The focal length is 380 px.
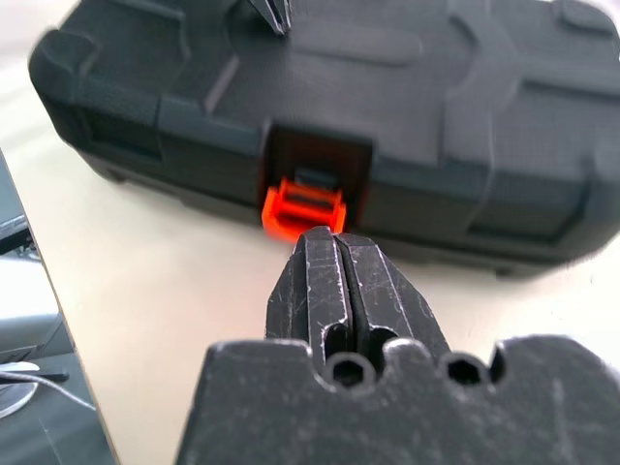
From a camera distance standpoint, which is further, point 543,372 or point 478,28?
point 478,28

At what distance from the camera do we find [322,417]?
4.4cm

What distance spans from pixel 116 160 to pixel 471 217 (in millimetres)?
139

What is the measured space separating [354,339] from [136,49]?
144 mm

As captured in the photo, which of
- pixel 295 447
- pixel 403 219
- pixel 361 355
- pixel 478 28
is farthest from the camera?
pixel 478 28

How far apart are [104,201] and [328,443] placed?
0.185 metres

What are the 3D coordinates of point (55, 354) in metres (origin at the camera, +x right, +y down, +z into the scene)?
(-0.269, 0.133, 0.409)

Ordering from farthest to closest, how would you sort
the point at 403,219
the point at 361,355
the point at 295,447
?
the point at 403,219, the point at 361,355, the point at 295,447

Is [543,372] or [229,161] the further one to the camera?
[229,161]

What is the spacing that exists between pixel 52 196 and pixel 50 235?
0.023 m

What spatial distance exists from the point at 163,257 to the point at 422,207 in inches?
4.58

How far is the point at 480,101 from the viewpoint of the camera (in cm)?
14.1

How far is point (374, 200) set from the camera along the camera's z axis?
0.437 ft

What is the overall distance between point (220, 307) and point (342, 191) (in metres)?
0.074

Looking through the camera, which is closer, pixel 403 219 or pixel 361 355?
pixel 361 355

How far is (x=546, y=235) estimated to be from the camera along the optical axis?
0.133 metres

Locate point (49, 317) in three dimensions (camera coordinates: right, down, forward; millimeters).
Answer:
(-250, 85, 371)

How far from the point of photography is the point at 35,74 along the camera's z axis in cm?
14.6

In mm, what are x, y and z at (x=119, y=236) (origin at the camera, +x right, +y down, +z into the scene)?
(-88, 3, 181)

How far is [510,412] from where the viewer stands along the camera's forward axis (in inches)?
1.76

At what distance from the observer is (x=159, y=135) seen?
138mm

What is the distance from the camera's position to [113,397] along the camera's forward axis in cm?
14.9

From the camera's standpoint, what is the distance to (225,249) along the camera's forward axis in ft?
0.587
